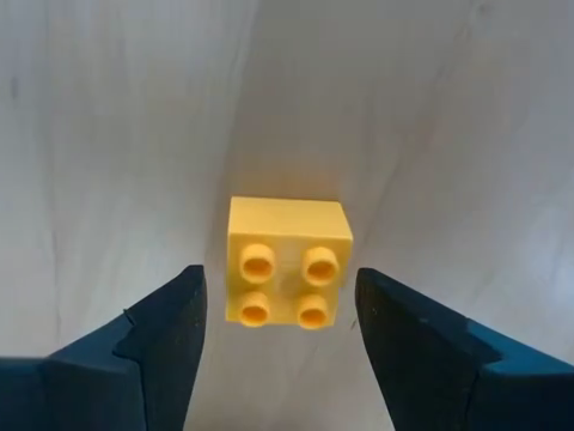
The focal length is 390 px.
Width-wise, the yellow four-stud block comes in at 31 mm.
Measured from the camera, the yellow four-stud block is 102 mm away.
